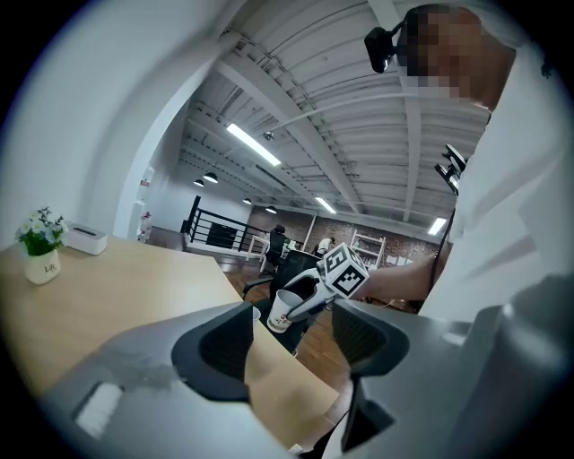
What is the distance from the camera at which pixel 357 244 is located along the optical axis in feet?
13.706

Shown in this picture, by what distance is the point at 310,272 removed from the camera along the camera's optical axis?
33.7cm

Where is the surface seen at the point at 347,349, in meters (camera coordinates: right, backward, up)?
(0.037, -0.066, -0.074)

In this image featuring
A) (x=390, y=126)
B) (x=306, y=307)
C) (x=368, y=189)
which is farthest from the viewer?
(x=368, y=189)

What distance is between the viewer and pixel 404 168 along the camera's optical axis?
1.944 m

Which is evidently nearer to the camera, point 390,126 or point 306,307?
point 306,307

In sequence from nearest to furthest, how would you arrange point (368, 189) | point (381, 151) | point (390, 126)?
1. point (390, 126)
2. point (381, 151)
3. point (368, 189)

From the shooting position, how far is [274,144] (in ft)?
9.192

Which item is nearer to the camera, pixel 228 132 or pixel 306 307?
pixel 306 307

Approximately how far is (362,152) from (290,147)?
1544 millimetres

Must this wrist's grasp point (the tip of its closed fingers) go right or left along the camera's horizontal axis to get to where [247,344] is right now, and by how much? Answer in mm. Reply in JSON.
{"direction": "left", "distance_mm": 36}

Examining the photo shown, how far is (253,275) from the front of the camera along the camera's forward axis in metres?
2.818

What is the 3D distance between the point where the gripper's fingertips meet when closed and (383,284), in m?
0.258

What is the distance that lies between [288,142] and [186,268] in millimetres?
2979

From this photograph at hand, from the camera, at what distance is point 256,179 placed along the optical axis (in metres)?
4.682

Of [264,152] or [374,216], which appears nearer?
[264,152]

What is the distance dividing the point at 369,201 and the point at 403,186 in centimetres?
135.8

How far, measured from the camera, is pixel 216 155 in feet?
12.445

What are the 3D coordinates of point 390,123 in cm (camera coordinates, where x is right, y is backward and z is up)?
(140.6, -131.8, 151.0)

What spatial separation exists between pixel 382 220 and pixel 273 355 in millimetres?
4556

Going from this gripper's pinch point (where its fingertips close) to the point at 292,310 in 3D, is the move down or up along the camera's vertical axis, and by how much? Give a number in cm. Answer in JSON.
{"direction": "down", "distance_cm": 11.3}

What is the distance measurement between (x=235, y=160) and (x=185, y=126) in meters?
1.829

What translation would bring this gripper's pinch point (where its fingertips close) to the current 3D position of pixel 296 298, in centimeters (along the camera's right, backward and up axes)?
(1.0, -22.1, -12.0)

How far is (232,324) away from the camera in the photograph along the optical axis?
0.062 meters

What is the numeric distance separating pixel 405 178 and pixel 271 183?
4.013 meters

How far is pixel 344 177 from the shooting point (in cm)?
300.6

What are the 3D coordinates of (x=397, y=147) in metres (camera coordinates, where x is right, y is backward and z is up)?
(1.749, -1.633, 1.362)
